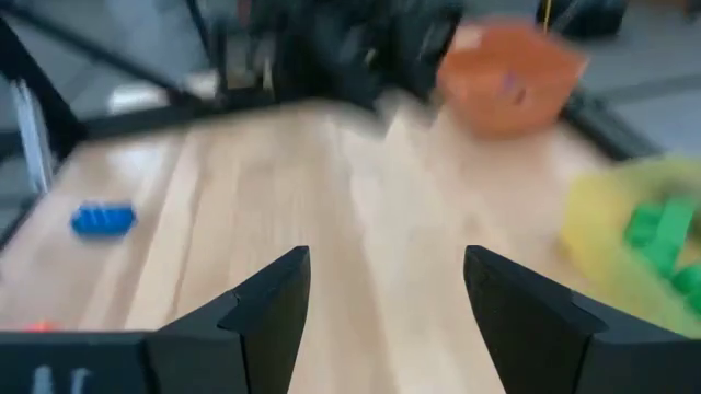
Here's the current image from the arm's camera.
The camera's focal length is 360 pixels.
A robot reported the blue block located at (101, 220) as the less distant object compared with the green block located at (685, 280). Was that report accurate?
no
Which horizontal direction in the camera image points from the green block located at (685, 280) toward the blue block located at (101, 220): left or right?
left
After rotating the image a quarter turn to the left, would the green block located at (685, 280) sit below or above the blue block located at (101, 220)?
above
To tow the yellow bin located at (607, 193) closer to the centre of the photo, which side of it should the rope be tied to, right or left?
left
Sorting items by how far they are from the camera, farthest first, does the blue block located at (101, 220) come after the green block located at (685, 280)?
no
